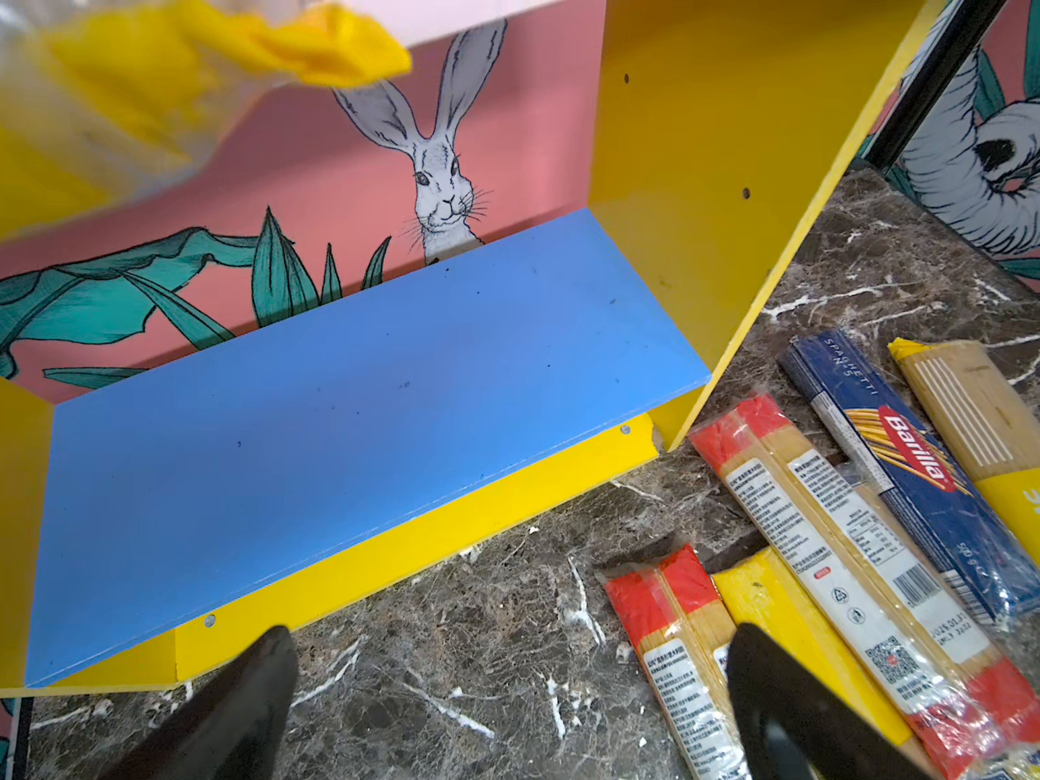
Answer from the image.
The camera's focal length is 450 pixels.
**If a crop mistakenly cut the dark blue Barilla pack out of the photo, which half was kept, left or right? Format: JSON**
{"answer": "left"}

**If the image is split into two equal columns numbered 0 and 1 from the left, which holds the yellow-topped spaghetti bag @ (1025, 477), column 1 or column 0? Format: JSON**
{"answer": "column 1"}

**Which border of the image, right or left, is farther from the dark blue Barilla pack? Format: JSON**
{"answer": "left"}

